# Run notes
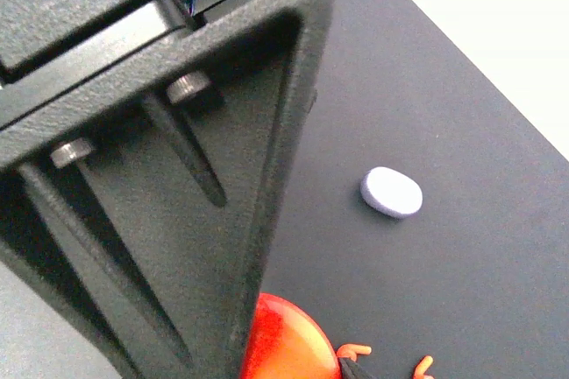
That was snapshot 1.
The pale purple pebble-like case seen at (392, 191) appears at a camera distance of 15 inches.
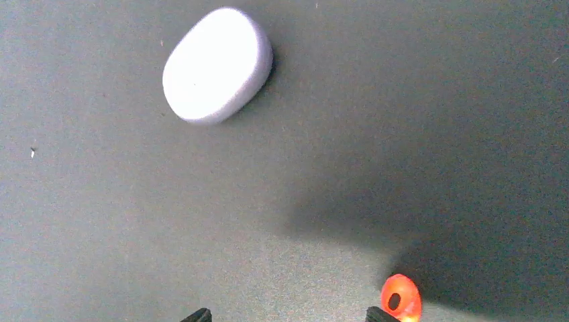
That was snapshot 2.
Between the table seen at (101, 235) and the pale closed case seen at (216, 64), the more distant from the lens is the table.
